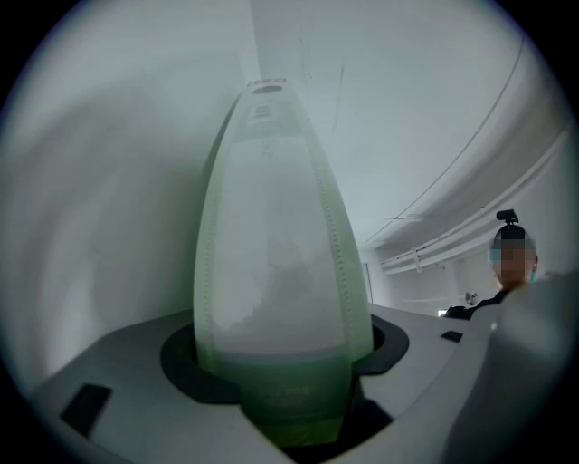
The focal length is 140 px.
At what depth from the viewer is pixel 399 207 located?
3.934 feet

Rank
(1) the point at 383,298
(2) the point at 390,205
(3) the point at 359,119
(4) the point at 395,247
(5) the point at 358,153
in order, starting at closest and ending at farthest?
(3) the point at 359,119
(5) the point at 358,153
(2) the point at 390,205
(1) the point at 383,298
(4) the point at 395,247

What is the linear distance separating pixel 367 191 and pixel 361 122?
0.598 m

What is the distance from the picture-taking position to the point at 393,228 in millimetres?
1672

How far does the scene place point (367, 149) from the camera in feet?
2.176

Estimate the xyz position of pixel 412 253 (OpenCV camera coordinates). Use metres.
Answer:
(1.788, 0.297, 1.569)

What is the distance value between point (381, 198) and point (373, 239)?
116.6 centimetres

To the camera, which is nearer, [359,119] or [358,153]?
[359,119]

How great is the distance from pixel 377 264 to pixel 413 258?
2.635 feet

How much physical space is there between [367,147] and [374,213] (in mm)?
853

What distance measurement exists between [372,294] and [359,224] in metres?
1.505

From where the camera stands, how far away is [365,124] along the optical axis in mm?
532

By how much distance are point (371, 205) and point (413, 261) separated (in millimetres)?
1332

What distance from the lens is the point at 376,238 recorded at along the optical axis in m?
1.978

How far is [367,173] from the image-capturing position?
32.85 inches

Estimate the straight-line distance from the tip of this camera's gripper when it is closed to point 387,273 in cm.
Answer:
282.0

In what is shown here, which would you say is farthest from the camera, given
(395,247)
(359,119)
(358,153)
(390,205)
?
(395,247)

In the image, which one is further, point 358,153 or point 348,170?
point 348,170

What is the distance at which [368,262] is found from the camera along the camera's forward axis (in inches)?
92.57

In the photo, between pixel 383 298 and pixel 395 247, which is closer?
pixel 383 298

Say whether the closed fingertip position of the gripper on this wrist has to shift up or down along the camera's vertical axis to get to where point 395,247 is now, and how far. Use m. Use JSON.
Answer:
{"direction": "down", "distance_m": 0.261}

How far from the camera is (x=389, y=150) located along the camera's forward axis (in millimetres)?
650

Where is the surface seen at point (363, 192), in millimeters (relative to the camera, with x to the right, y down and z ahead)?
(605, -330, 1017)

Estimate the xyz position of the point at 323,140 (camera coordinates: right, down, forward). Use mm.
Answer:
(182, -491, 639)

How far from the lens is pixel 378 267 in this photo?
229.9cm

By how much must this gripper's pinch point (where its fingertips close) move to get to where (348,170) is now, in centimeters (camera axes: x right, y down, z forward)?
(38.9, -46.8, 71.6)
